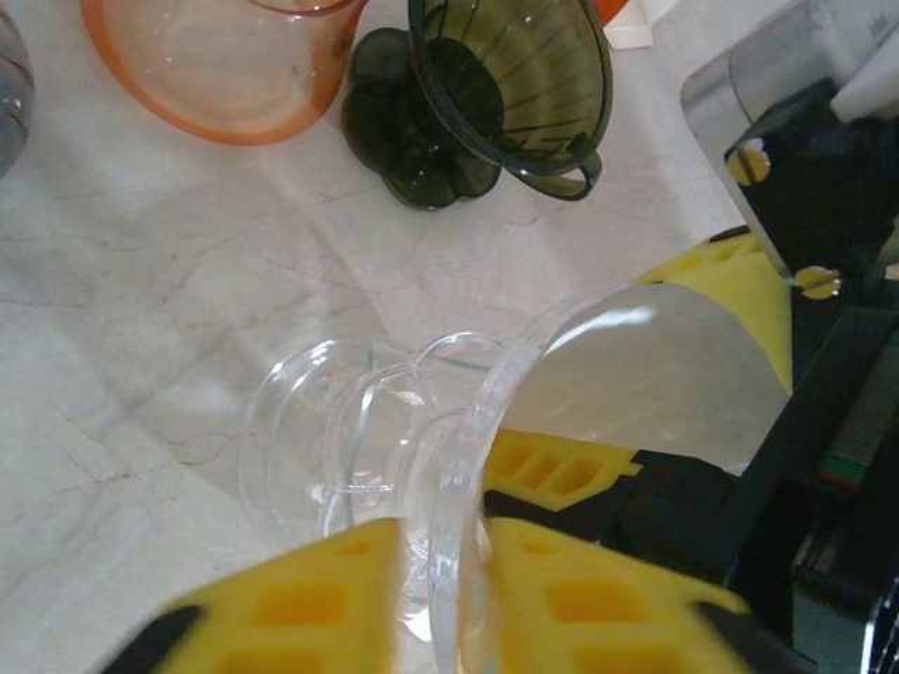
Operator: Counting items across the picture from one side, which side, right or left, should you count from for the orange dripper at (211, 70) to be counted before the green dripper at (507, 83)?
A: left
B: right
Robot: A
Operator: If the gripper was sweeping rightward in the camera view to line up with the paper filter and stopped now, which describes its error, overshot or stopped short?
A: overshot
B: stopped short
Robot: B
Operator: To look directly at the paper filter, should a person sharing the camera's viewpoint turn left or right?
A: left
B: right
Robot: B
Operator: To crop the green dripper at (507, 83) out of the photo while keeping the paper filter, which edge should you trim from: bottom or top?
A: bottom
B: top
Robot: B
Operator: Which half of the picture would contain the orange dripper at (211, 70), left or right, after a flip that keeps the top and bottom edges where they are?
A: left
B: right
Robot: B
Operator: If the paper filter were put where the orange dripper at (211, 70) is and the orange dripper at (211, 70) where the paper filter is, would the orange dripper at (211, 70) be moving away from the camera?
A: no
B: yes
Robot: A
